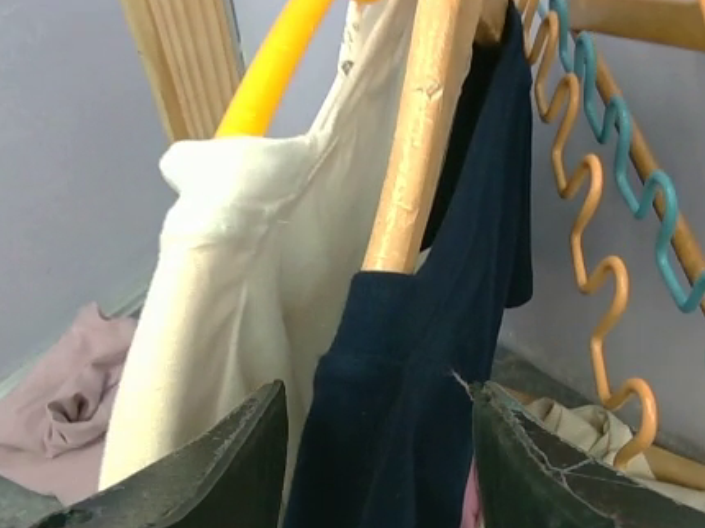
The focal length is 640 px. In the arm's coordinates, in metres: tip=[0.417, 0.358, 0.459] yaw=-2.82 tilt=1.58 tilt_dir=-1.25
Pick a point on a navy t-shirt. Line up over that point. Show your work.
Navy t-shirt: pixel (410, 327)
Where the gripper would land: (380, 446)
Error right in the image ≈ 0.008 m
Error up in the image ≈ 0.030 m
Image right, in the arm's axes = (cos(yaw), sin(yaw)) = (cos(-2.82), sin(-2.82)) = (-0.949, -0.316)
Image up, in the arm's axes = (-sin(yaw), cos(yaw)) = (0.316, -0.949)
Move = error right × image right + error up × image up = 0.008 × (-0.949, -0.316) + 0.030 × (0.316, -0.949) = (0.002, -0.031) m
Goal = tip + move = (0.417, 0.358) + (0.002, -0.031) = (0.419, 0.327) m
Distance to move = √(0.002² + (-0.031)²) = 0.031 m
Lined up already (within 0.02 m)? 0.031 ≥ 0.02, so no
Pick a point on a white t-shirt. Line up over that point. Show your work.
White t-shirt: pixel (268, 227)
Where the gripper would land: (380, 446)
Error right in the image ≈ -0.026 m
Error up in the image ≈ 0.032 m
Image right, in the arm's axes = (cos(yaw), sin(yaw)) = (cos(-2.82), sin(-2.82)) = (-0.949, -0.316)
Image up, in the arm's axes = (-sin(yaw), cos(yaw)) = (0.316, -0.949)
Move = error right × image right + error up × image up = -0.026 × (-0.949, -0.316) + 0.032 × (0.316, -0.949) = (0.035, -0.022) m
Goal = tip + move = (0.417, 0.358) + (0.035, -0.022) = (0.452, 0.336) m
Distance to move = √(0.035² + (-0.022)²) = 0.041 m
Lined up already (within 0.02 m)? 0.041 ≥ 0.02, so no
